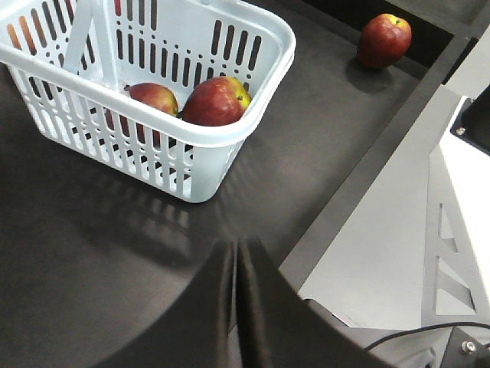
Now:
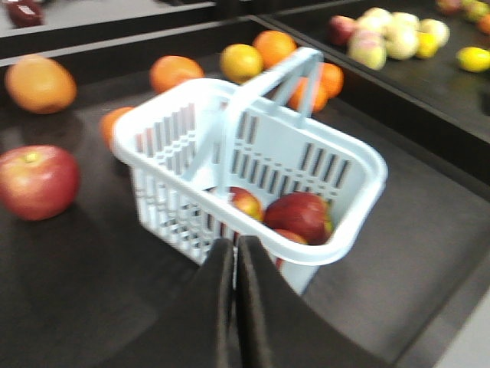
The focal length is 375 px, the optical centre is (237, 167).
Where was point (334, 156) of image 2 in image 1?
[244, 33]
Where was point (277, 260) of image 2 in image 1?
[189, 148]
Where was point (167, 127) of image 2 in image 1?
[47, 15]
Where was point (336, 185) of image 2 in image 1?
[249, 66]
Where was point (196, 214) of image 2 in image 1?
[95, 111]
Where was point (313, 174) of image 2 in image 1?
[225, 57]
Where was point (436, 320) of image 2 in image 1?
[351, 185]
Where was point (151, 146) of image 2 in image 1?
[32, 41]
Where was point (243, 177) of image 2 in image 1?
[154, 71]
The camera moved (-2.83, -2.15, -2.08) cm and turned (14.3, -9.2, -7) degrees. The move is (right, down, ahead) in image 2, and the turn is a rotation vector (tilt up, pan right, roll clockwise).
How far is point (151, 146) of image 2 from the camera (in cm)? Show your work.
Same point in image 1: (32, 41)
Lens distortion: small
Corrected for the turn = (32, 41) rotated by (-14.3, 9.2, 7) degrees = (122, 126)
Shift in x = 122 − 151 = -29 px
Pixels from centre = 122 − 237 = -115 px
Depth = (focal length × move right − pixels from centre × move ahead) / shift = (375 × (-2.83) − (-115) × (-2.08)) / (-29) = (-1061.25 − 239.2) / (-29) = -1300.45 / (-29) = 44.8 cm
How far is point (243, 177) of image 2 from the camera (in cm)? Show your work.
Same point in image 1: (154, 71)
Lens distortion: small
Corrected for the turn = (154, 71) rotated by (-14.3, 9.2, 7) degrees = (223, 162)
Shift in x = 223 − 243 = -20 px
Pixels from centre = 223 − 237 = -14 px
Depth = (focal length × move right − pixels from centre × move ahead) / shift = (375 × (-2.83) − (-14) × (-2.08)) / (-20) = (-1061.25 − 29.12) / (-20) = -1090.37 / (-20) = 54.5 cm
